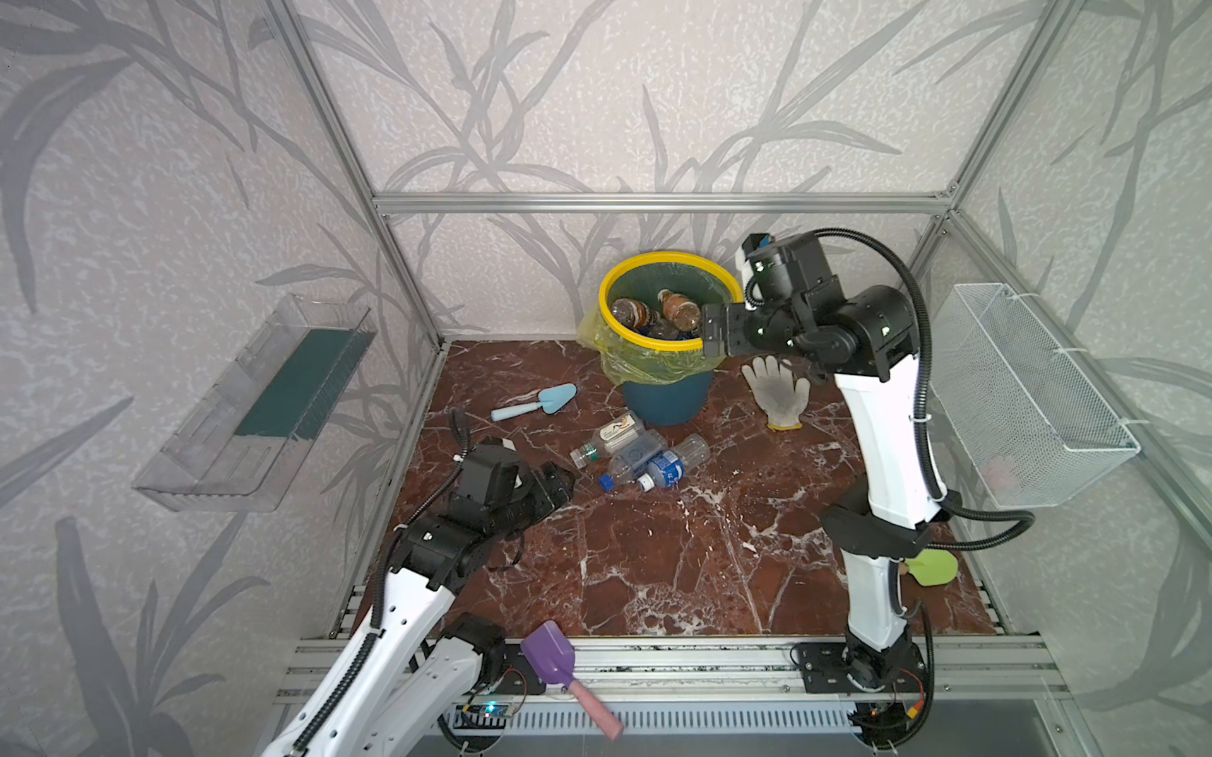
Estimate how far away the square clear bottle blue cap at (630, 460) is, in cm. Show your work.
Actual size ≈ 16.5 cm
Opposite edges: (600, 487), (659, 434)
Apparent size = √((659 − 600)² + (487 − 434)²) = 79 px
Focal length ≈ 460 px
Depth = focal length × actual size ÷ apparent size = 460 × 16.5 ÷ 79 = 96.1 cm
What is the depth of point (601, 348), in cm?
87.8
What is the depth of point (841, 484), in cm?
97.3
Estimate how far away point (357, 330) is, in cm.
75.1
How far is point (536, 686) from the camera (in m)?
0.73
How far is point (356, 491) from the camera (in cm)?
94.6
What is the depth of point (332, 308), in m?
0.88
